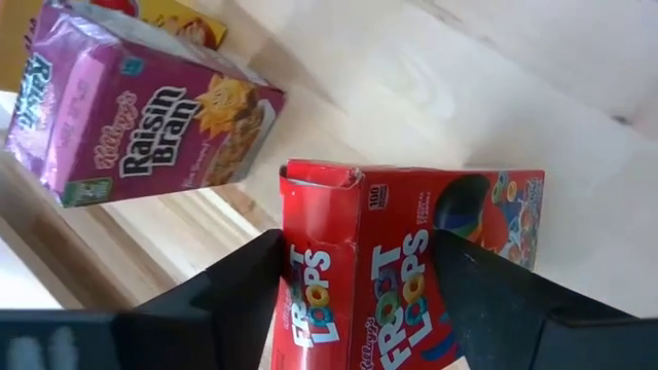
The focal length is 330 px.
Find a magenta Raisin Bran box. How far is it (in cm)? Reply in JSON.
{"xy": [144, 113], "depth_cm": 13.6}
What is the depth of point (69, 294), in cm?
27.9
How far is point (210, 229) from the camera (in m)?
0.258
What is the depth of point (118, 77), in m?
0.117
